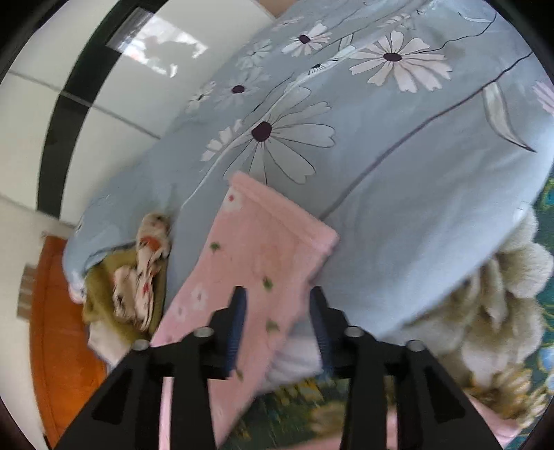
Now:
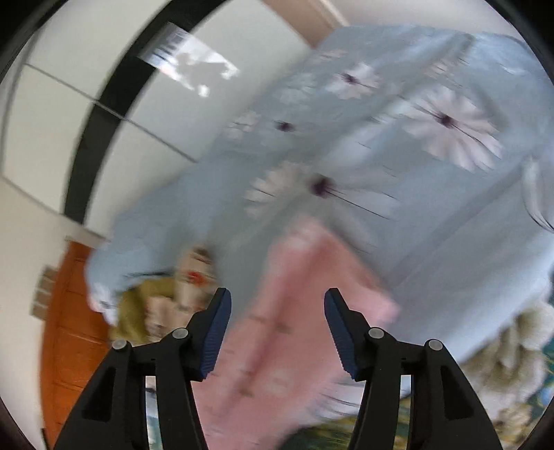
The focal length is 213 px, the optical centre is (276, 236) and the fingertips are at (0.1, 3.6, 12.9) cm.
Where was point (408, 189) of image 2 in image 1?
[348, 117]
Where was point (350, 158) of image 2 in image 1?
[291, 100]
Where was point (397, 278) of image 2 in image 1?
[334, 204]
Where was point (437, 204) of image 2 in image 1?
[379, 126]
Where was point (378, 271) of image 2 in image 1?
[316, 202]
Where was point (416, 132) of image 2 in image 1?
[358, 68]
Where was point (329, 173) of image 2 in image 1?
[270, 118]
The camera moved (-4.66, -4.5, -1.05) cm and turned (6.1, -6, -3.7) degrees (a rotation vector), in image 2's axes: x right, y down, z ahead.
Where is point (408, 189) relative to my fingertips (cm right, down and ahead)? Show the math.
Match in image 1: (348, 117)
Lens distortion: too large to triangulate
Estimated depth ≈ 19.6 cm
Right of the camera ≈ 14.5 cm
Down from the camera ≈ -5.2 cm
Offset = (right, down, depth) - fingertips = (14.5, -5.2, 19.6) - (0.1, 3.6, 12.9) = (14.4, -8.8, 6.7) cm
Would the fingertips close on that exact spot? no
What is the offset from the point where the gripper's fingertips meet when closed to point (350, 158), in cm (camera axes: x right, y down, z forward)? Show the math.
Match in image 1: (291, 100)
Lens distortion: too large to triangulate
Estimated depth ≈ 27.3 cm
Right of the camera ≈ 10.6 cm
Down from the camera ≈ -11.0 cm
Offset = (right, down, depth) - fingertips = (10.6, -11.0, 27.3) - (0.1, 3.6, 12.9) = (10.5, -14.6, 14.4) cm
Would the fingertips close on that exact spot? no
